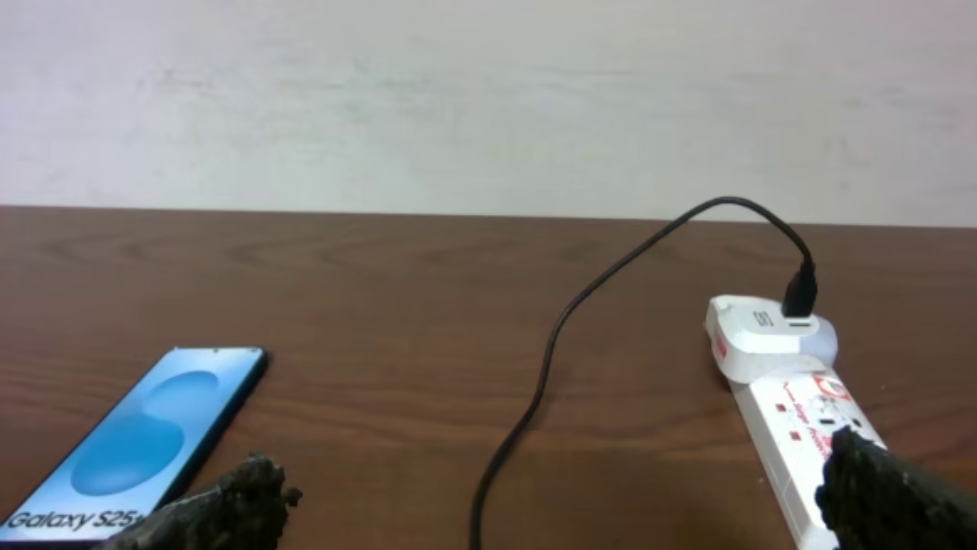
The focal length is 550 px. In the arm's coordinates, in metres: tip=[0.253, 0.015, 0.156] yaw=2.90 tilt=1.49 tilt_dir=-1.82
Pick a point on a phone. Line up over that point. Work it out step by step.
Phone: at (125, 471)
Spot straight below the gripper: below the picture
Error right in the picture ~ -0.220 m
Error up in the picture ~ 0.145 m
Picture right, in the arm's axes = (cos(yaw), sin(yaw)) = (cos(2.90), sin(2.90)) = (-0.971, 0.239)
Picture up, in the arm's axes = (-sin(yaw), cos(yaw)) = (-0.239, -0.971)
Move = error right * picture right + error up * picture up = -0.220 * (-0.971, 0.239) + 0.145 * (-0.239, -0.971) = (0.179, -0.193) m
New position = tip + move = (0.253, 0.015) + (0.179, -0.193) = (0.432, -0.178) m
Length of the move = sqrt(0.179**2 + (-0.193)**2) = 0.263 m
Lined up before moving (within 0.02 m)? 0.263 >= 0.02, so no
